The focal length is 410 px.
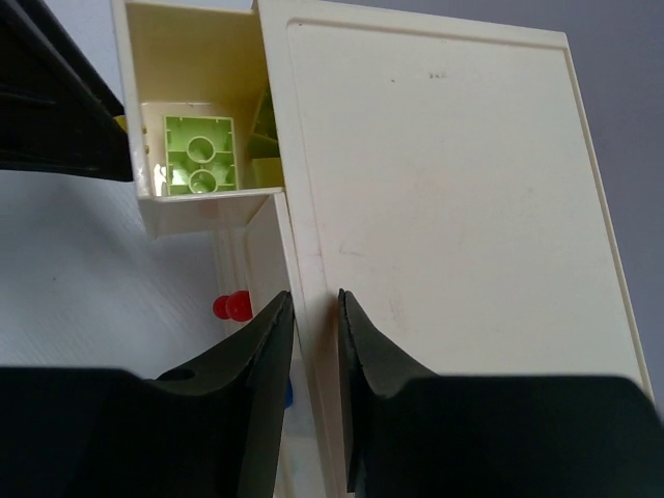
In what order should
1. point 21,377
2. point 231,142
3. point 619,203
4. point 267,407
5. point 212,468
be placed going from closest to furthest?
1. point 21,377
2. point 212,468
3. point 267,407
4. point 231,142
5. point 619,203

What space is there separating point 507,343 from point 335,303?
79mm

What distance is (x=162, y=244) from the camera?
0.350m

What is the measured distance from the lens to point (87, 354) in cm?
31.7

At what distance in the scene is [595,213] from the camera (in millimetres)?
199

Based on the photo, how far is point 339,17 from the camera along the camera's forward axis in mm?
162

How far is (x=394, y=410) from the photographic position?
0.044m

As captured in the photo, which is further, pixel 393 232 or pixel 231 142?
pixel 231 142

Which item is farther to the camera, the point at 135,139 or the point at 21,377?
the point at 135,139

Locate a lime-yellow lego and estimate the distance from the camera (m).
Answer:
(198, 154), 0.174 m

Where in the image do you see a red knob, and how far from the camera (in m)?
(233,306), 0.242 m

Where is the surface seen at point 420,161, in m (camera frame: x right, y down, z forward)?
(0.036, -0.039, 0.167)

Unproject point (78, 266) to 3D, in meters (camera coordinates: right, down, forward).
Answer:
(-0.204, 0.009, 0.324)

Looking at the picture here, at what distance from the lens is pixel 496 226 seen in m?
0.177

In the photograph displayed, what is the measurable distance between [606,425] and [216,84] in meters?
0.197

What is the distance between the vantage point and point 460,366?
0.524 ft

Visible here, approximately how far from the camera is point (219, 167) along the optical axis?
177mm

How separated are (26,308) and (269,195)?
0.271 meters

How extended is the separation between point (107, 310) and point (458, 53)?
1.020 ft
